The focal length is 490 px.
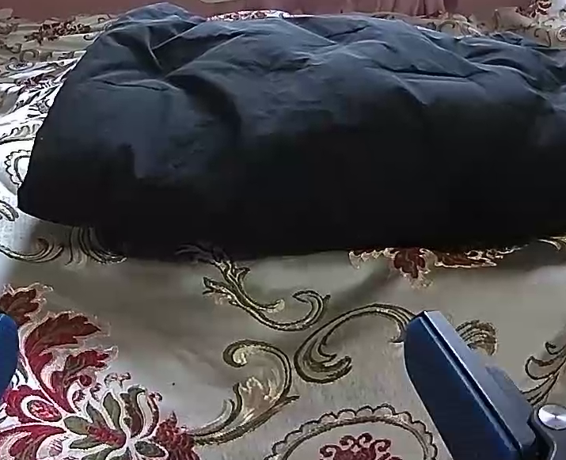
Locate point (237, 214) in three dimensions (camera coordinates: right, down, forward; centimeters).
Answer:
(-2.8, -0.9, 29.8)

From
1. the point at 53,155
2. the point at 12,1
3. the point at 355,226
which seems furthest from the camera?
the point at 12,1

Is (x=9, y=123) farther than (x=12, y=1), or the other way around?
(x=12, y=1)

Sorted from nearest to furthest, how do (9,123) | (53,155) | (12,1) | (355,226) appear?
(53,155) < (355,226) < (9,123) < (12,1)

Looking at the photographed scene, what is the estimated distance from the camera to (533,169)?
1.015 feet

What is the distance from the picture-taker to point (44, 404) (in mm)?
211

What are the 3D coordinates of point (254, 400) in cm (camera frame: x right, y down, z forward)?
(-1.3, 9.1, 25.0)

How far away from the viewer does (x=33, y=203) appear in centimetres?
27.5

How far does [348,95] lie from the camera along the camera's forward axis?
31.2 centimetres

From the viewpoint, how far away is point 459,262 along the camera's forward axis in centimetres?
30.9

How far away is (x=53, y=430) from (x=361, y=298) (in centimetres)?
19.0

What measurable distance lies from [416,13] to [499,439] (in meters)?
1.544

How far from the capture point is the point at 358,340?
0.899 feet

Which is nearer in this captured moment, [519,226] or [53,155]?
[53,155]

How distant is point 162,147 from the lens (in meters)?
0.295

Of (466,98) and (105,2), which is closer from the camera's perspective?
(466,98)

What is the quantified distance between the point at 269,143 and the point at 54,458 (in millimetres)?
214

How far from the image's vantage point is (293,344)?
0.281 meters

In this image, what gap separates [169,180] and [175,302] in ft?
0.249

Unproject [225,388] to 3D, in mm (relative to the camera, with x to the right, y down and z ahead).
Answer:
(-29, 86, 254)

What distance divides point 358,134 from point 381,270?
0.087 metres

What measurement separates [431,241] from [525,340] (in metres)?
0.099

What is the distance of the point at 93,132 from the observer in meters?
0.293
